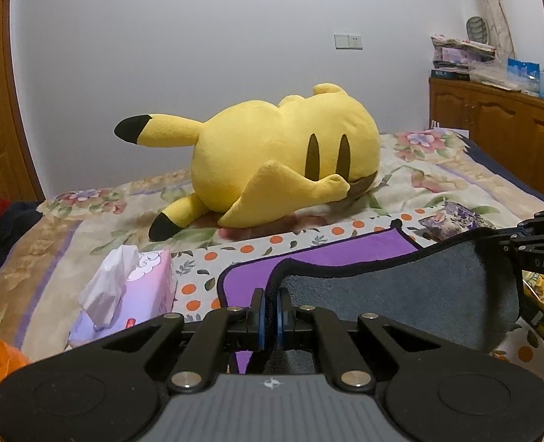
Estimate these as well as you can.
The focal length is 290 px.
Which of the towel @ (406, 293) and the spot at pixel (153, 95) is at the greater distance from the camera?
The spot at pixel (153, 95), I'd say.

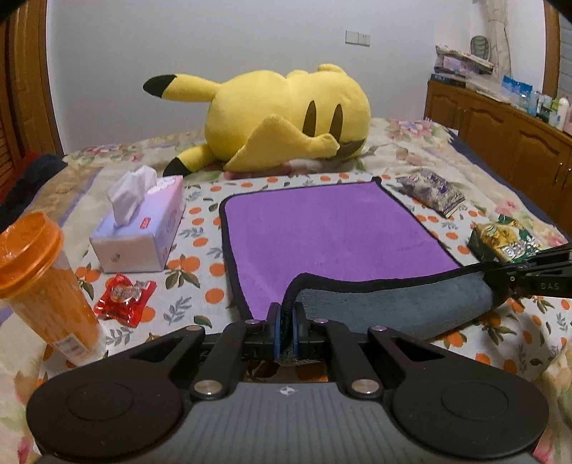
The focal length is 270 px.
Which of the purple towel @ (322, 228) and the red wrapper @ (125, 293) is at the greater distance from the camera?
The purple towel, I'd say.

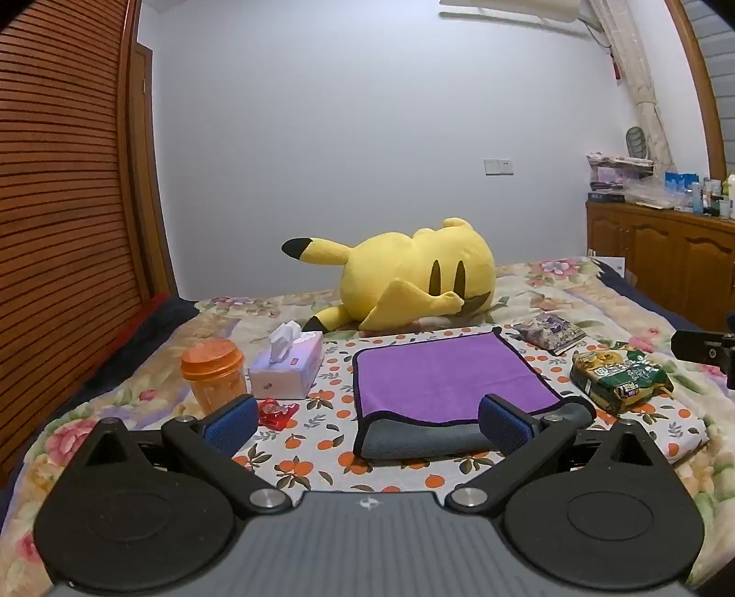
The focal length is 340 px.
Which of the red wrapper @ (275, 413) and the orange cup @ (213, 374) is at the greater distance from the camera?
The red wrapper, I'd say.

